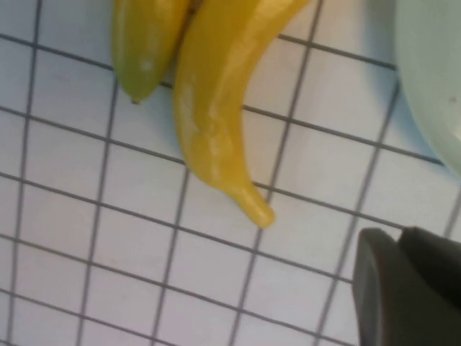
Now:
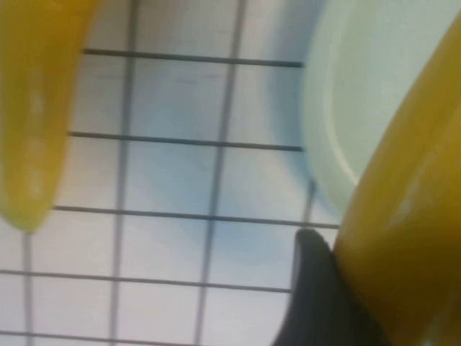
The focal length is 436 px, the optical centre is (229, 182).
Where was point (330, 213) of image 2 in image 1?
[412, 138]
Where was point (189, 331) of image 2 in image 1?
[246, 228]
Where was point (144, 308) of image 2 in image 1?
[210, 196]
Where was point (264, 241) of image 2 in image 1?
[340, 154]
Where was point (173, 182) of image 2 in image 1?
[269, 76]
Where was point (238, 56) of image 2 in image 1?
out of view
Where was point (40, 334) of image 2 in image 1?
[108, 201]
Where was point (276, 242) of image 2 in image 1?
[352, 157]
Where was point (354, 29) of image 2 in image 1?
out of view
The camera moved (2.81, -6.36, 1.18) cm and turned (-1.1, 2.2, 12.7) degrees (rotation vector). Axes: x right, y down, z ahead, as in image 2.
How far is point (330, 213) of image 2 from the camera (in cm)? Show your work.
Match in image 1: (412, 138)
Lens distortion: small
Corrected for the turn = (412, 138) rotated by (1.1, -2.2, -12.7) degrees = (378, 93)
Parallax in y = 93 - 213 = -120 px
Pixels from centre = 93 - 182 = -89 px
Depth = (focal length * move down - pixels from centre * move ahead) / parallax = (436 * (-6.36) - (-89) * 1.18) / (-120) = (-2772.96 - (-105.02)) / (-120) = -2667.94 / (-120) = 22.2 cm
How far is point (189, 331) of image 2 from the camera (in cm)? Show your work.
Match in image 1: (246, 228)
Lens distortion: small
Corrected for the turn = (246, 228) rotated by (1.1, -2.2, -12.7) degrees = (238, 217)
Parallax in y = 217 - 331 = -114 px
Pixels from centre = 217 - 182 = 35 px
Depth = (focal length * move down - pixels from centre * move ahead) / parallax = (436 * (-6.36) - 35 * 1.18) / (-114) = (-2772.96 - 41.3) / (-114) = -2814.26 / (-114) = 24.7 cm
